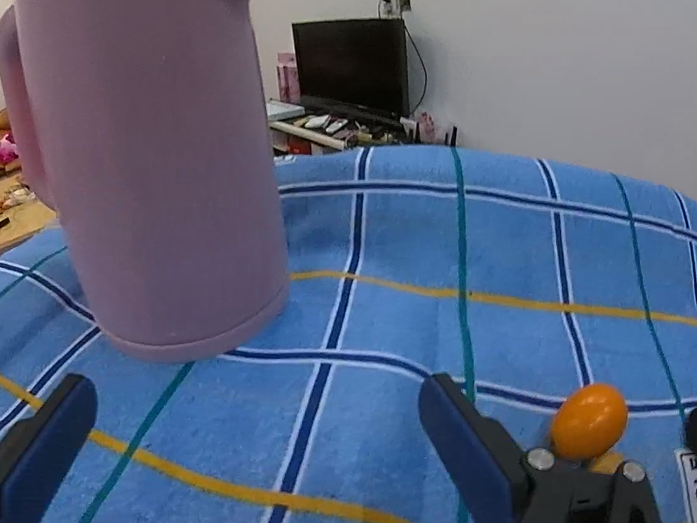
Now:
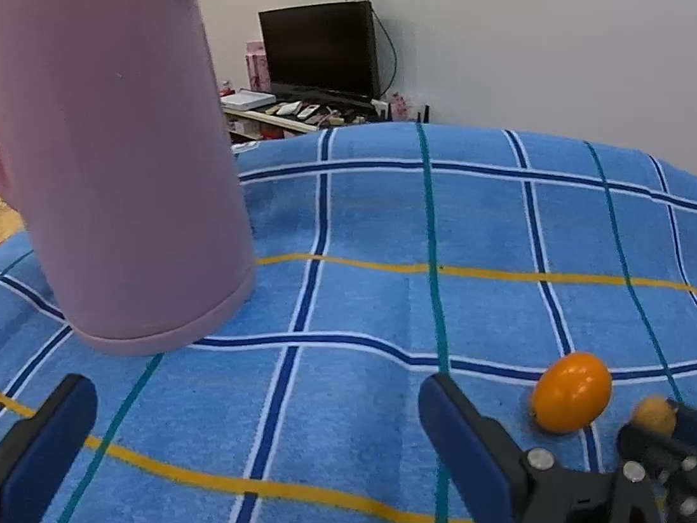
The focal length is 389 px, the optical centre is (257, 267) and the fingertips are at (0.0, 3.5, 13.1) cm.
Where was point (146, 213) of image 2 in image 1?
[190, 222]
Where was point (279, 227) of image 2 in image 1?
[313, 243]
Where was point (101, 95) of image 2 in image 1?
[153, 100]
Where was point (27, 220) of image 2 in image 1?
[64, 217]
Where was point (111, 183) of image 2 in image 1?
[157, 189]
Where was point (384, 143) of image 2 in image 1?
[419, 166]
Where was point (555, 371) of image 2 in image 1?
[575, 400]
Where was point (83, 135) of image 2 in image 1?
[133, 138]
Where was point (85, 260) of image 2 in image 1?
[124, 264]
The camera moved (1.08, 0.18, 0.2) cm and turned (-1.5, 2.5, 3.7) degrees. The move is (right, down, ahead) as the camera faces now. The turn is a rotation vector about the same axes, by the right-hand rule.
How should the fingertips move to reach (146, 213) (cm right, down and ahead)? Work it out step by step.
Same point in image 1: (190, 222)
Lens distortion: too large to triangulate
Depth by eye ~ 17.5 cm
Right of the camera ~ -5.2 cm
Down from the camera ~ -2.5 cm
Offset = (right, down, depth) - fingertips = (-5.2, -2.5, 17.5) - (0.0, 3.5, 13.1) = (-5.2, -6.0, 4.4) cm
Would closing now pinch that exact spot? no
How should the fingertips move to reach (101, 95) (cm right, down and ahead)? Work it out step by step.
Same point in image 1: (153, 100)
Lens distortion: too large to triangulate
Depth by eye ~ 14.3 cm
Right of the camera ~ -6.6 cm
Down from the camera ~ -7.2 cm
Offset = (right, down, depth) - fingertips = (-6.6, -7.2, 14.3) - (0.0, 3.5, 13.1) = (-6.6, -10.7, 1.2) cm
Would closing now pinch that exact spot? no
